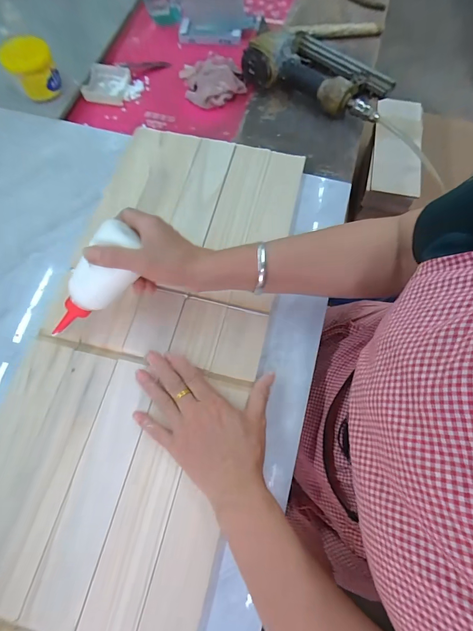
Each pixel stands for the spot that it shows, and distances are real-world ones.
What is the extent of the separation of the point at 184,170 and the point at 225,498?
17.84 inches

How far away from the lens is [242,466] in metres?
0.304

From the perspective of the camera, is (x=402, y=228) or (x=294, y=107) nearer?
(x=402, y=228)

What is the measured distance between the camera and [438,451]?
0.158 meters

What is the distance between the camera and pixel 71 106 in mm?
568

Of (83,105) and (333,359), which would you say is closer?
(333,359)

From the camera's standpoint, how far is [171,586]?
0.328 m

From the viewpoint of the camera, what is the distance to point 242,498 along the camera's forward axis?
289 millimetres

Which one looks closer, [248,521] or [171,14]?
[248,521]

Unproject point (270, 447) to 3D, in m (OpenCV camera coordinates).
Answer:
(0.039, 0.155, 0.366)

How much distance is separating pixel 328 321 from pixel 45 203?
18.60 inches

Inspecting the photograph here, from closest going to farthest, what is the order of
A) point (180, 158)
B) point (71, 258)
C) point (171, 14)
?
point (71, 258)
point (180, 158)
point (171, 14)

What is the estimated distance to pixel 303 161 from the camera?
51.0 centimetres

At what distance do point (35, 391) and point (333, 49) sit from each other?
76.9cm

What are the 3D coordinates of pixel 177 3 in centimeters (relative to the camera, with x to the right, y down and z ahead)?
(-12.3, -64.8, 64.9)

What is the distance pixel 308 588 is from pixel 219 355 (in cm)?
23.6

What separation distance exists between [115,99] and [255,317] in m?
0.505

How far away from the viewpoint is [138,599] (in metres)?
0.320

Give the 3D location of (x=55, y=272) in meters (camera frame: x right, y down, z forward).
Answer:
(-0.252, -0.060, 0.437)

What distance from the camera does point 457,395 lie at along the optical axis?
15.2 centimetres

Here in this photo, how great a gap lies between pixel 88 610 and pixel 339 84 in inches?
30.13

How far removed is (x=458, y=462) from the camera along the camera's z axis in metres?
0.150

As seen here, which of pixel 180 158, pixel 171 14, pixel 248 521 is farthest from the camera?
pixel 171 14
